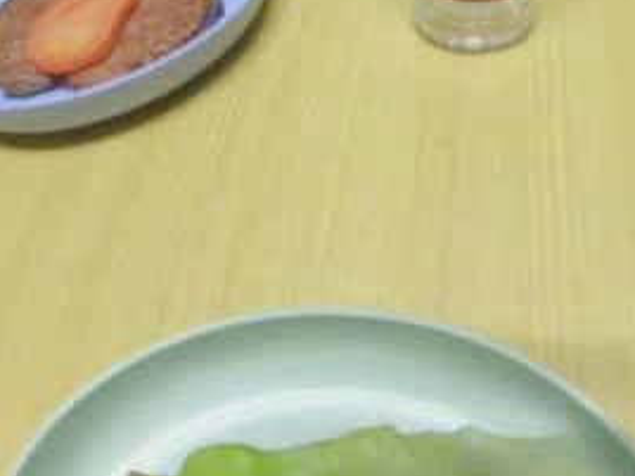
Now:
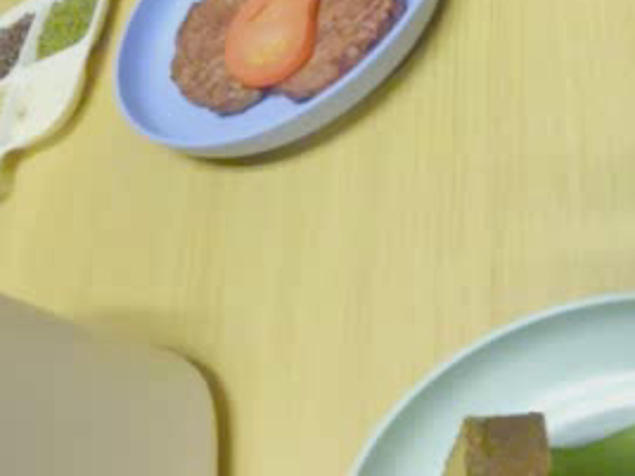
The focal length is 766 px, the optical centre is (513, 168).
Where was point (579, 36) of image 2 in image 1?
[363, 88]
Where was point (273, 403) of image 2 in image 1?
out of view
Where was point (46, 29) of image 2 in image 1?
out of view
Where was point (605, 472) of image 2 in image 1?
out of view
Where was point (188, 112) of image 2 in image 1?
out of view
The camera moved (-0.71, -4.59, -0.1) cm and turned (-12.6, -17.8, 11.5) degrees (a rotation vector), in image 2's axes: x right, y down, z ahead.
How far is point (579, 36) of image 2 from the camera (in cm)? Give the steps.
Same point in image 1: (363, 88)
Lens distortion: too large to triangulate
Estimated depth: about 33.9 cm
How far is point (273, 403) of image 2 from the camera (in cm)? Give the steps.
Same point in image 1: out of view, so can't triangulate
Estimated depth: about 29.4 cm
